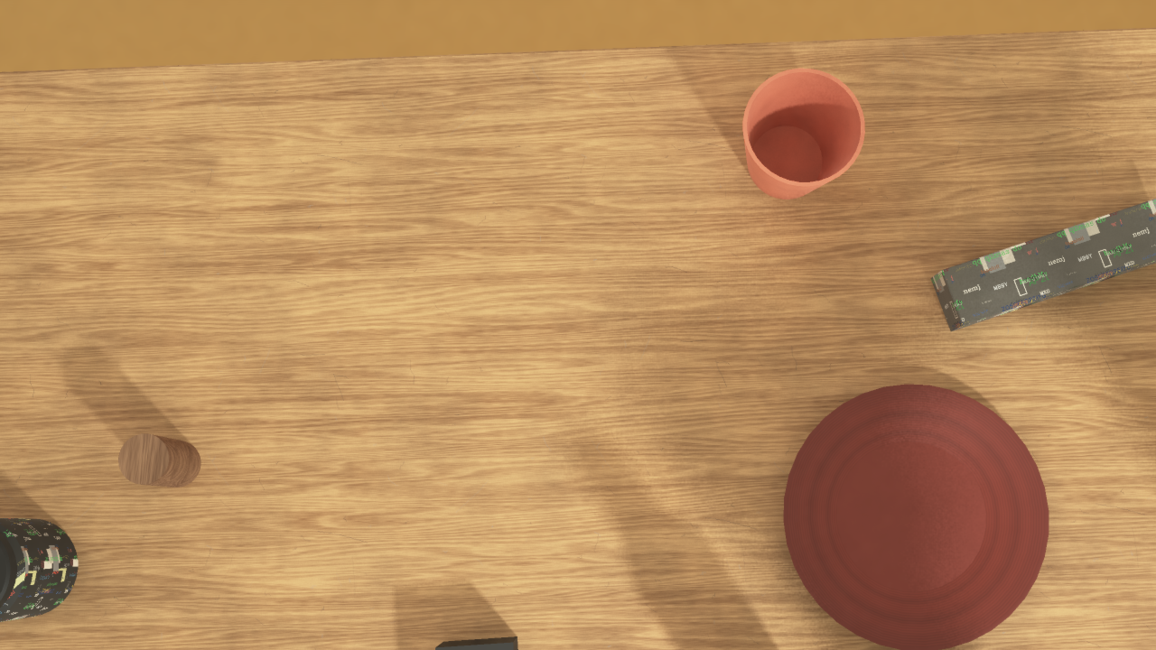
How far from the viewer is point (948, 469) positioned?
3.498ft

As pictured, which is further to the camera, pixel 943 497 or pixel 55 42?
pixel 55 42

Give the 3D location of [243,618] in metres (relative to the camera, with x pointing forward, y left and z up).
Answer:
(1.062, 0.257, -0.226)

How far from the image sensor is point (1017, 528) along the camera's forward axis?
1.05 m

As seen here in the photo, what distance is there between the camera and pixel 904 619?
1.04 m

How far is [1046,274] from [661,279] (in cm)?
29.4

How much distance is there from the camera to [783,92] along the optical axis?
1.05m

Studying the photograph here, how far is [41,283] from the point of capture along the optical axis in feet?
3.62

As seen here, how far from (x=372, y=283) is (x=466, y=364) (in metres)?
0.10

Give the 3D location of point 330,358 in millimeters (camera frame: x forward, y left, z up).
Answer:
(1090, 195, -27)

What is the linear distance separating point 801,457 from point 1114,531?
0.816 ft

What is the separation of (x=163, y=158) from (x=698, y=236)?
0.44 metres

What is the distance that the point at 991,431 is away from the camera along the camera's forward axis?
3.470 ft

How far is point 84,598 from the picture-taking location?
1.07 m

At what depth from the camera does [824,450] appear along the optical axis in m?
1.06

